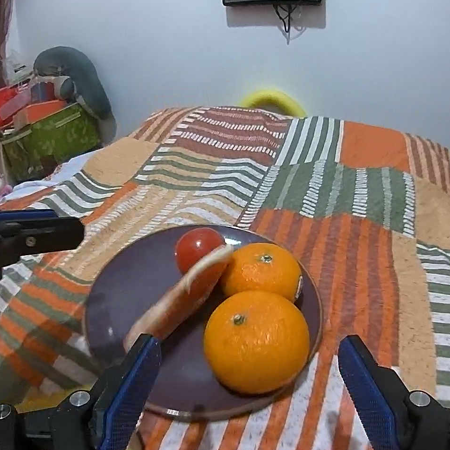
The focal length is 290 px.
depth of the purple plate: 0.259 meters
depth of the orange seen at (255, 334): 0.162 meters
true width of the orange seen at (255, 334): 0.065 meters
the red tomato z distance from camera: 0.241 meters
